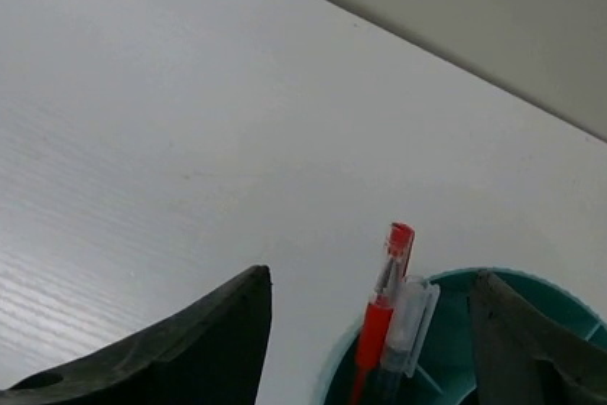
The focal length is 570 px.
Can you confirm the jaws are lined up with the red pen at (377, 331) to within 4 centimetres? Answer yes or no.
no
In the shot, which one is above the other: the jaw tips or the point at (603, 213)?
In the shot, the point at (603, 213) is above the jaw tips.
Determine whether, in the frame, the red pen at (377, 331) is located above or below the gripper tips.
In the frame, the red pen at (377, 331) is below the gripper tips.
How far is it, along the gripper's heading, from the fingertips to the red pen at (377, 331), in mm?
For the fingertips to be even with the red pen at (377, 331), the arm must advance 24 millimetres.
